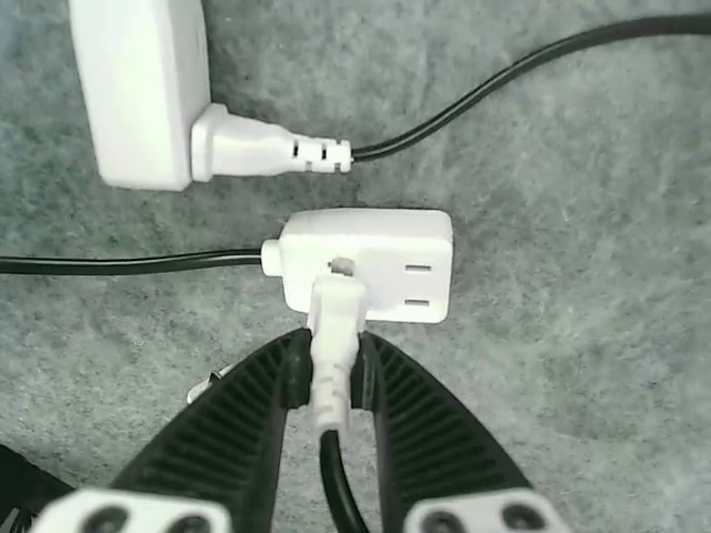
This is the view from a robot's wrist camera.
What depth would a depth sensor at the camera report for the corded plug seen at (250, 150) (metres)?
about 0.123m
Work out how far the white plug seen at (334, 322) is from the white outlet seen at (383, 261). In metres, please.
about 0.023m
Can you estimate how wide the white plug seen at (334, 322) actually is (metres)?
about 0.011m
